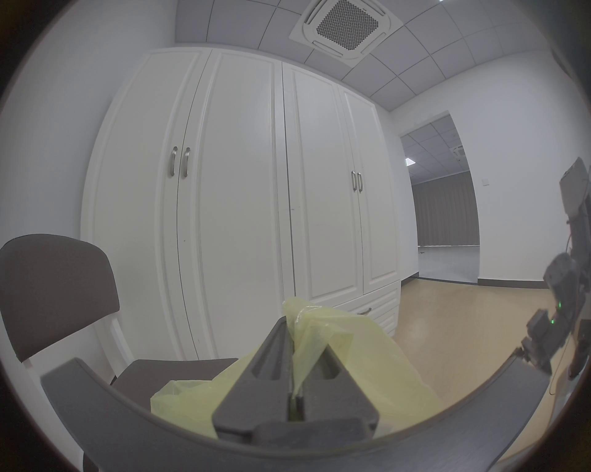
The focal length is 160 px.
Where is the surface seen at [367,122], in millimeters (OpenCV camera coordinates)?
(494, -784, 887)

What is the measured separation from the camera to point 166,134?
16.10 inches

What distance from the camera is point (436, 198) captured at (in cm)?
473.7

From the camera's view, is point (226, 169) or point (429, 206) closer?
point (226, 169)

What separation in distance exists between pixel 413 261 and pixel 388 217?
5.963ft

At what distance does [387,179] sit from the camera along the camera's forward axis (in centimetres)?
92.9

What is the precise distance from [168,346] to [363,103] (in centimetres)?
172.2

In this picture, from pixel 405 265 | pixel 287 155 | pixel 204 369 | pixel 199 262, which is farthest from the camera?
pixel 405 265

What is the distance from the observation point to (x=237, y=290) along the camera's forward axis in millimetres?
515

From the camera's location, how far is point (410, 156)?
365.3cm

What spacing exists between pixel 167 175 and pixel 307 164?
53.9 centimetres

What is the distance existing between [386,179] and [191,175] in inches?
42.12

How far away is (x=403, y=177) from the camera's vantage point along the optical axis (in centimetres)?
212.2

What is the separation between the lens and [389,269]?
2.956 ft

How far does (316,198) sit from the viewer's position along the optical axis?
2.202 feet

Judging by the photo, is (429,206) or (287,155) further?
(429,206)

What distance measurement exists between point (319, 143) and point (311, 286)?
655 mm

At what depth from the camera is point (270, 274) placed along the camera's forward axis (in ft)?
1.865

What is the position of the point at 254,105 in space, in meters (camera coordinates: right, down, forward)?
(-0.176, -0.565, 0.557)

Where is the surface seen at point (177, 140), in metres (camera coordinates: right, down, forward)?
(-0.415, -0.338, 0.430)

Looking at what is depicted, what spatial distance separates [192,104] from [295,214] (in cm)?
62.6

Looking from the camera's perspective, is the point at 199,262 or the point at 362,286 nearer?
the point at 199,262

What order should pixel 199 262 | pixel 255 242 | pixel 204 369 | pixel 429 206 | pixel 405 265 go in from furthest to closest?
1. pixel 429 206
2. pixel 405 265
3. pixel 255 242
4. pixel 199 262
5. pixel 204 369
